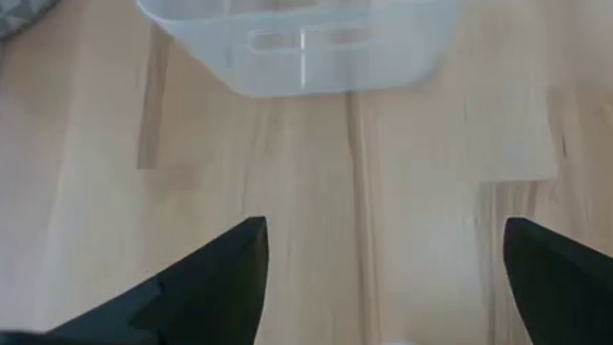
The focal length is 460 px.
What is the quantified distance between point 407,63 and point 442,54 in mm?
33

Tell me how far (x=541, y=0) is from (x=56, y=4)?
0.295 metres

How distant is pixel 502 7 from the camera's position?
25.1cm

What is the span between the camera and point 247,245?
0.294 ft

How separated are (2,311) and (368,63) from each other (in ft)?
0.732

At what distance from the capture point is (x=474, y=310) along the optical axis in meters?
0.210

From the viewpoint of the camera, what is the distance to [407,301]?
21.7 cm

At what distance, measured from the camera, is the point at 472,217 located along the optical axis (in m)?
0.222

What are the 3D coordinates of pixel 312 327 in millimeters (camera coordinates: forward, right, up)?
(221, 4, -73)

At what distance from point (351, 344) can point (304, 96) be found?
130 millimetres

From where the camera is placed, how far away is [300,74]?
237 millimetres

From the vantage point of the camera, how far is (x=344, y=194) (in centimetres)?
23.6

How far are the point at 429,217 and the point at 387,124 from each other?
5.4 cm

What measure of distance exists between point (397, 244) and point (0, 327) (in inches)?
7.96

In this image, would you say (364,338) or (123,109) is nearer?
(364,338)

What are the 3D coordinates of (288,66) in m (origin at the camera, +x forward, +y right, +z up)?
(0.231, -0.008, 0.053)

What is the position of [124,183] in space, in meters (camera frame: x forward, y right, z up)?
(0.257, -0.097, -0.006)

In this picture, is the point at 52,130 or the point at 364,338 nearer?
the point at 364,338

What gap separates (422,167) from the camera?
23.3cm

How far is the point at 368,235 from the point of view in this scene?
0.748 ft
